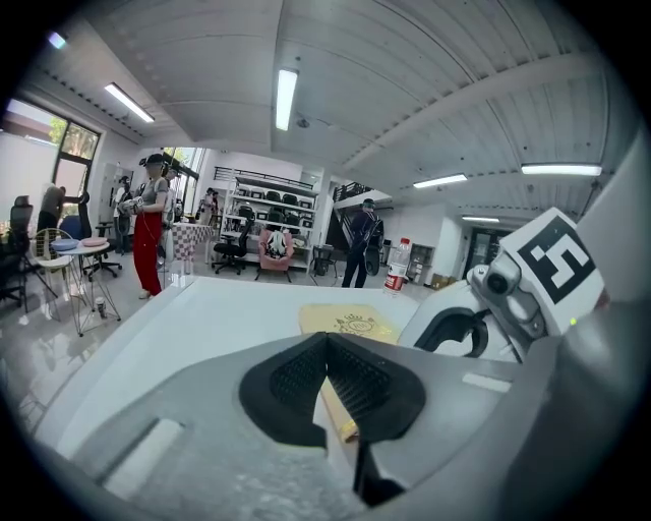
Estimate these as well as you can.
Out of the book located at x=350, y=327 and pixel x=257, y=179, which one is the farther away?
Pixel x=257, y=179
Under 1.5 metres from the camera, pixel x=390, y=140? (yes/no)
No
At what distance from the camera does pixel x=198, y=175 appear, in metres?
Around 4.62 metres
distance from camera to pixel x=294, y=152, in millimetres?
Around 3339 millimetres
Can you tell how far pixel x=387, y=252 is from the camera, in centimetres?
Around 563 centimetres
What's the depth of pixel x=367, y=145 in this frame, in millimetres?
Around 2614 millimetres
